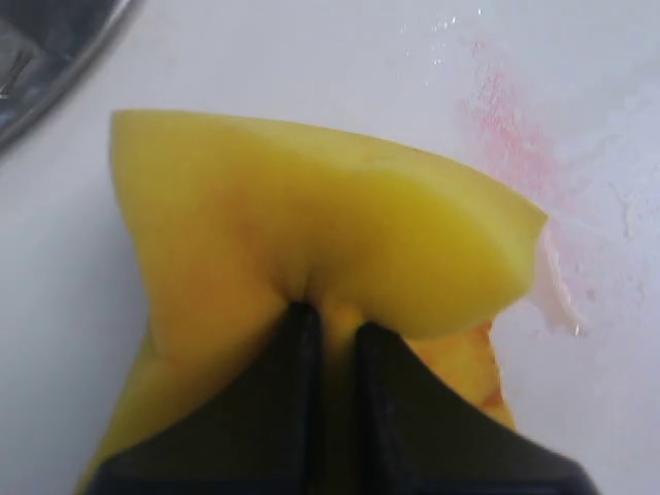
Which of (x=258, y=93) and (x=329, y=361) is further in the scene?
(x=258, y=93)

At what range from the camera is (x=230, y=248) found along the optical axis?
4.52 inches

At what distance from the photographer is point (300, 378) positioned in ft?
0.271

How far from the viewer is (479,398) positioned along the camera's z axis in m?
0.143

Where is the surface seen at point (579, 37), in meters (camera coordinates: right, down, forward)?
(0.078, -0.059, 0.159)

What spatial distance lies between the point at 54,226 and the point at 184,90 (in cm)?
6.4

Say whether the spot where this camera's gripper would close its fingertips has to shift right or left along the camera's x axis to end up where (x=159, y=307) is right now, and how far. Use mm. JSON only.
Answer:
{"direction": "left", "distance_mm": 39}

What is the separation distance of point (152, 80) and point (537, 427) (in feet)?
0.540

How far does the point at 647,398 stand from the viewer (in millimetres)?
146

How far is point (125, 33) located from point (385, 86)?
93mm

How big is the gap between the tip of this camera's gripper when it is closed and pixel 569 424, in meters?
0.076

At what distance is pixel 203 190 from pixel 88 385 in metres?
0.093

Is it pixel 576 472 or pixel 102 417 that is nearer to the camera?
pixel 576 472

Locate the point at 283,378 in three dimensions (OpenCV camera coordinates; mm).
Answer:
(-7, 24, 82)

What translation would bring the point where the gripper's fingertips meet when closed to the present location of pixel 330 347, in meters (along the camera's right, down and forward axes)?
(-0.001, -0.008, -0.012)

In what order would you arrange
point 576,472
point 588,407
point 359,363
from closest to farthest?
point 576,472, point 359,363, point 588,407

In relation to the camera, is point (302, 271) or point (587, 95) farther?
point (587, 95)

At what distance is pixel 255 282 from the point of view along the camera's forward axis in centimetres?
11.4

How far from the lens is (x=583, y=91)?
15.7cm

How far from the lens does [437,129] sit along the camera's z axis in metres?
0.161

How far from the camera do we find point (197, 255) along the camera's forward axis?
0.115 meters

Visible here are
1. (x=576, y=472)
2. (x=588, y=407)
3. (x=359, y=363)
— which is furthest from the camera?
(x=588, y=407)

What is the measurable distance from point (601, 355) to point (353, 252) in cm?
8.9

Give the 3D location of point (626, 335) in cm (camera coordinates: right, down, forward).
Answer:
(8.6, 3.1, 14.9)

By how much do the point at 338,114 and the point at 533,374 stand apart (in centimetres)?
9.9

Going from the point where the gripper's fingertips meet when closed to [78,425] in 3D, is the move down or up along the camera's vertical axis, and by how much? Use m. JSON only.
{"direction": "down", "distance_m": 0.030}

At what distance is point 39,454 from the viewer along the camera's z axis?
0.166m
